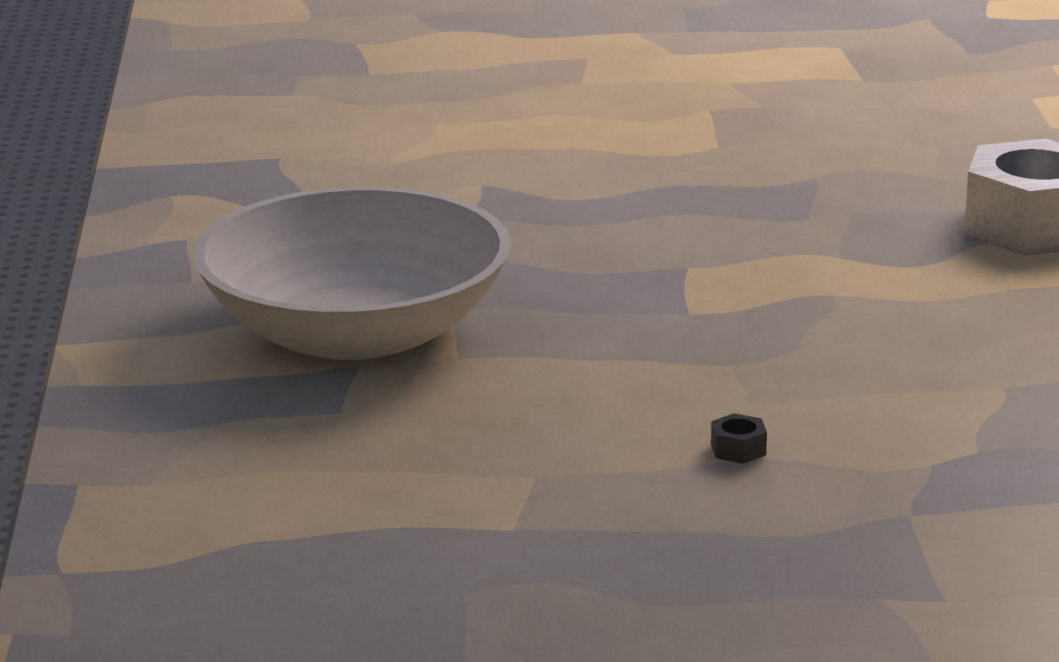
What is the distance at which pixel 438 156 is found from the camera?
0.825 m

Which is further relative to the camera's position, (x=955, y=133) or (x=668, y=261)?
(x=955, y=133)

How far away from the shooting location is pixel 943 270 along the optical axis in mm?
738

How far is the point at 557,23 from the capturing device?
948 mm

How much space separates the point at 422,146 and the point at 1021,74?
0.712 feet

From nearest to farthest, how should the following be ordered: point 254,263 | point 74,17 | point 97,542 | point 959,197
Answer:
point 97,542
point 254,263
point 959,197
point 74,17

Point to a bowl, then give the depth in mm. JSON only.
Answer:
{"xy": [352, 267], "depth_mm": 729}

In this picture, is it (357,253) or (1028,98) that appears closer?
(357,253)

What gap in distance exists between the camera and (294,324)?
0.664 m

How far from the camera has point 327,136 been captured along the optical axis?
84.3cm

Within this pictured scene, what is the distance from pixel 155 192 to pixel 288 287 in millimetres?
101

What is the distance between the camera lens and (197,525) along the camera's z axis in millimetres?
607

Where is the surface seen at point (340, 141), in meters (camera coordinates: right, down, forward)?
(-0.062, -0.062, 0.839)

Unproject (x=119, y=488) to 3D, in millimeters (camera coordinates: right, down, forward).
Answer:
(-101, 39, 624)

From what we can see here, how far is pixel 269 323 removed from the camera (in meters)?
0.669

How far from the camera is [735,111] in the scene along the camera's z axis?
2.824ft

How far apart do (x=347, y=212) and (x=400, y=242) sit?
0.059 ft

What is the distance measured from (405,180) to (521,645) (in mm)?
278
